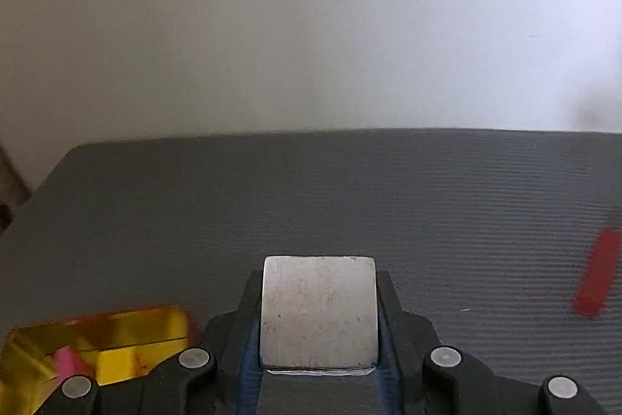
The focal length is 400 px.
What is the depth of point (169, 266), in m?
0.337
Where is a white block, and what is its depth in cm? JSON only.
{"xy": [317, 303], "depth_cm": 9.1}
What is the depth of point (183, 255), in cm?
34.5
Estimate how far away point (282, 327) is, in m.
0.088
